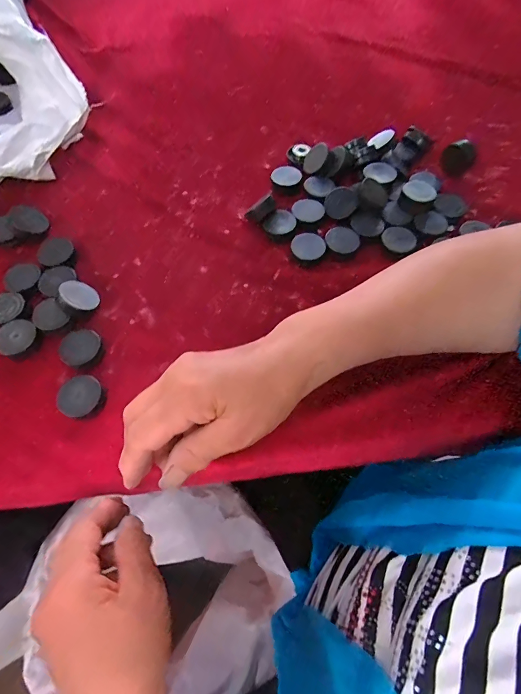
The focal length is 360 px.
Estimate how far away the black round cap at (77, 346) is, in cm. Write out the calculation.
Edge pixels: (58, 349), (103, 349)
True size ~ 3.7 cm
Size in the image = 103 - 58 = 45 px
Depth = focal length * true size / size in the image = 360 * 3.7 / 45 = 29.6 cm
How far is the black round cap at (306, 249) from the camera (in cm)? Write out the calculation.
Edge pixels: (290, 247), (326, 247)
True size ~ 3.4 cm
Size in the image = 326 - 290 = 36 px
Depth = focal length * true size / size in the image = 360 * 3.4 / 36 = 34.0 cm
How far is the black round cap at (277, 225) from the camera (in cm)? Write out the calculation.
Edge pixels: (267, 235), (292, 214)
True size ~ 3.3 cm
Size in the image = sqrt((292 - 267)**2 + (235 - 214)**2) = 33 px
Depth = focal length * true size / size in the image = 360 * 3.3 / 33 = 36.0 cm
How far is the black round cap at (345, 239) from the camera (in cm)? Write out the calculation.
Edge pixels: (324, 241), (360, 241)
True size ~ 3.5 cm
Size in the image = 360 - 324 = 36 px
Depth = focal length * true size / size in the image = 360 * 3.5 / 36 = 35.0 cm
